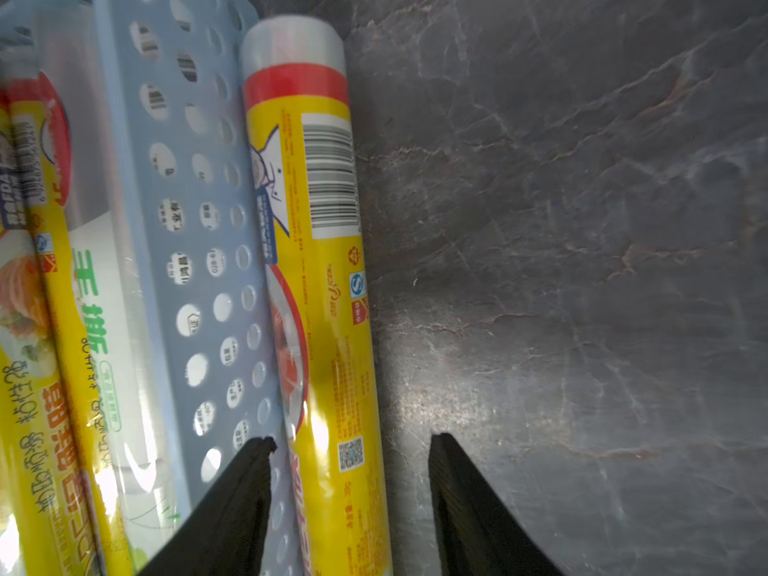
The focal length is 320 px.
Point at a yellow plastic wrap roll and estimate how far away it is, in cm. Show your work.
Location: (321, 299)
Opposite edges: (271, 302), (367, 292)
Size in pixels = sqrt((367 - 271)^2 + (302 - 292)^2) = 97 px
Physical size: about 3.7 cm
Depth = focal length * physical size / size in pixels = 320 * 3.7 / 97 = 12.2 cm
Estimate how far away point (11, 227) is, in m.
0.154
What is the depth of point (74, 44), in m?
0.135
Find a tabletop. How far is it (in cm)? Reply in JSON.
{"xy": [592, 250], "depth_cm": 11.8}
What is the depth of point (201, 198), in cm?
10.4
